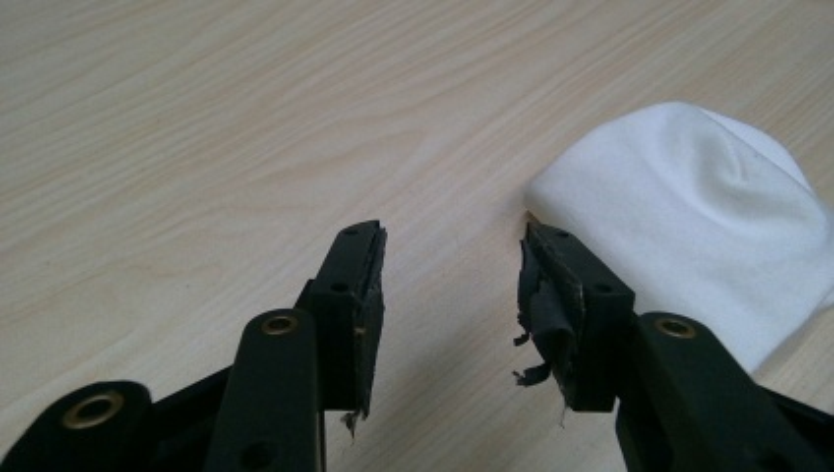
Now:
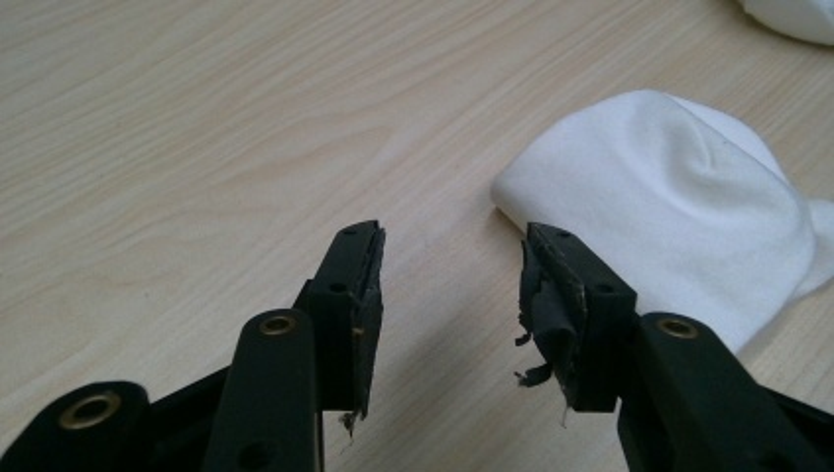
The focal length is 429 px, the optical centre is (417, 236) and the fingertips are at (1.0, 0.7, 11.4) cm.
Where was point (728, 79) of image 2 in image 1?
[754, 93]
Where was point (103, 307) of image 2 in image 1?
[146, 296]
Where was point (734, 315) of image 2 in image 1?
[763, 323]
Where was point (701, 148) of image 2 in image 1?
[732, 160]
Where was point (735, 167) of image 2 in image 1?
[765, 179]
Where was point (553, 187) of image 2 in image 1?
[587, 194]
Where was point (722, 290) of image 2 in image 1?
[752, 297]
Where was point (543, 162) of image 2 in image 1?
[578, 169]
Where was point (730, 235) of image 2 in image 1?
[761, 244]
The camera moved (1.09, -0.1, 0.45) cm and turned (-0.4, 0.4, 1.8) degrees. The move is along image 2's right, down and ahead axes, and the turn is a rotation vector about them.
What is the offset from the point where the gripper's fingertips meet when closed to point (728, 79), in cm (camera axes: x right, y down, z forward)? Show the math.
Same point in image 1: (754, 93)
Lens distortion: small
With the camera's turn undone = (754, 93) rotated by (0.4, -0.4, -1.8) degrees = (745, 80)
Shift in x = 745 − 728 = 17 px
Pixels from centre = 745 − 417 = 328 px
Depth = (focal length × move right − pixels from centre × move ahead) / shift = (429 × 1.09 − 328 × 0.45) / 17 = (467.61 − 147.6) / 17 = 320.01 / 17 = 18.8 cm
Right of the camera ≈ 13.8 cm
Down from the camera ≈ -7.0 cm
Offset = (right, down, depth) − fingertips = (13.8, -7.0, 18.8) − (1.0, 0.7, 11.4) = (12.8, -7.7, 7.4) cm
Would closing now pinch that exact spot? no
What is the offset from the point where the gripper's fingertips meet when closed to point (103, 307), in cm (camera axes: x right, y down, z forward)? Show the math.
Same point in image 1: (146, 296)
Lens distortion: small
With the camera's turn undone = (146, 296) rotated by (0.4, -0.4, -1.8) degrees = (144, 302)
Shift in x = 144 − 103 = 41 px
Pixels from centre = 144 − 417 = -273 px
Depth = (focal length × move right − pixels from centre × move ahead) / shift = (429 × 1.09 − (-273) × 0.45) / 41 = (467.61 − (-122.85)) / 41 = 590.46 / 41 = 14.4 cm
Right of the camera ≈ -10.7 cm
Down from the camera ≈ 2.4 cm
Offset = (right, down, depth) − fingertips = (-10.7, 2.4, 14.4) − (1.0, 0.7, 11.4) = (-11.7, 1.7, 3.0) cm
Would closing now pinch that exact spot? no
